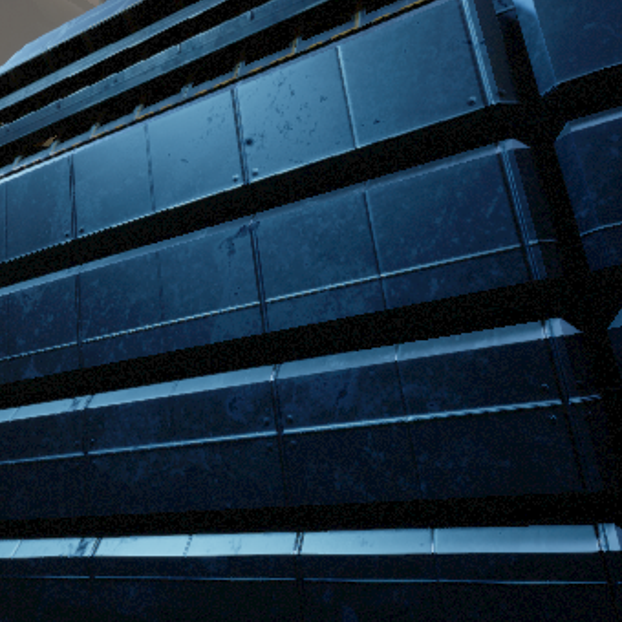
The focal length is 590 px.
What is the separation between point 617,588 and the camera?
276 cm

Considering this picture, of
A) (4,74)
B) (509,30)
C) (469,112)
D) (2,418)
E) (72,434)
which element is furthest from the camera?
(4,74)

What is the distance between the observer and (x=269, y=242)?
3.54 m

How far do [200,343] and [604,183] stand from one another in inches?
95.1

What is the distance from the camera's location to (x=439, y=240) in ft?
10.2

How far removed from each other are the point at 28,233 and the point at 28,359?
973mm

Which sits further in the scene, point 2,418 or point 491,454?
point 2,418

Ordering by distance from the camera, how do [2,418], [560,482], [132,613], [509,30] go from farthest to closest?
[2,418]
[132,613]
[509,30]
[560,482]

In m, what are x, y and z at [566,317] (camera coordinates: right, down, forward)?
(1.27, 0.01, 3.05)

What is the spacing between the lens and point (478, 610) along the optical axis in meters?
3.00

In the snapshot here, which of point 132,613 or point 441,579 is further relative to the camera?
point 132,613

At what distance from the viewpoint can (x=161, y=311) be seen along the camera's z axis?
12.6 ft

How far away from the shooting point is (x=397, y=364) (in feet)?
10.4

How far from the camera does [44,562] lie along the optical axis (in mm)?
4155

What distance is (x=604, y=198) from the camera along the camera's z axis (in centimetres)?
280

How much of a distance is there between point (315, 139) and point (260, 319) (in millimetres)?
1130

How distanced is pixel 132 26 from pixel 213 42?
1002mm

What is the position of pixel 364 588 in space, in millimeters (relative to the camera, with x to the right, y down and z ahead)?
(262, 1368, 3224)

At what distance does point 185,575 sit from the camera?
3679 millimetres

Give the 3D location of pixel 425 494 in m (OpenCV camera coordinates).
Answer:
(0.56, 0.88, 3.11)

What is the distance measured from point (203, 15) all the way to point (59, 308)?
258cm

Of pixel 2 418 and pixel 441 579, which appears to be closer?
pixel 441 579

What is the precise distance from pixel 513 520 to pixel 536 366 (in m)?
0.79
